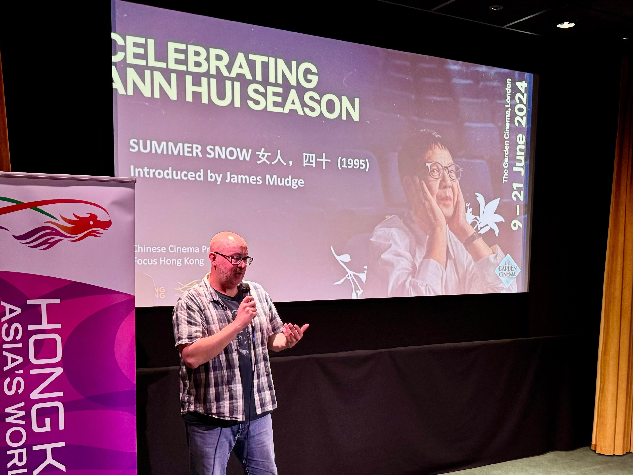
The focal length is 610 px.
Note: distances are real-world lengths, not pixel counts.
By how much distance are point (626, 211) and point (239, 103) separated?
2.92m

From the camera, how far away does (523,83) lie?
437 cm

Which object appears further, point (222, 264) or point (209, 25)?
point (209, 25)

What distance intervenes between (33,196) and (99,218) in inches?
9.6

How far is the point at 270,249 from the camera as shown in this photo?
3510 mm

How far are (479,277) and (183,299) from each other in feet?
7.76

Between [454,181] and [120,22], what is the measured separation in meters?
2.27

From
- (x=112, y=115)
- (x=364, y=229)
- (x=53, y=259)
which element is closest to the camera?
(x=53, y=259)

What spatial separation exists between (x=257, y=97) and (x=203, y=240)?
2.85 feet

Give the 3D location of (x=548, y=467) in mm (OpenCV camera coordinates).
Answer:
(1553, 1539, 4047)

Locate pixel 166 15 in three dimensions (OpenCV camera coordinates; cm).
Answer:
(-79, -117, 321)

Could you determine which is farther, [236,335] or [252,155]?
[252,155]

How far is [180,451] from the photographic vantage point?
10.4 feet

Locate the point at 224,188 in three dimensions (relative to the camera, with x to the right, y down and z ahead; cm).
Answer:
(-51, -27, 337)

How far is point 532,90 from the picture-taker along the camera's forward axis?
4404 mm

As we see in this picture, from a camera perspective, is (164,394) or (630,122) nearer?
(164,394)

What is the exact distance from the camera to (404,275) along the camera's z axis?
154 inches

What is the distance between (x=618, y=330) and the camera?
4.31 meters

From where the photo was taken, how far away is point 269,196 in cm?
349

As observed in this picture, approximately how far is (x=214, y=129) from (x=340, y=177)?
2.71ft

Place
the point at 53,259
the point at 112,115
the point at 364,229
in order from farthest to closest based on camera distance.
the point at 364,229 > the point at 112,115 > the point at 53,259

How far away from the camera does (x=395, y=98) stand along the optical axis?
3.87 metres

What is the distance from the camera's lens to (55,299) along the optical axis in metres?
2.26
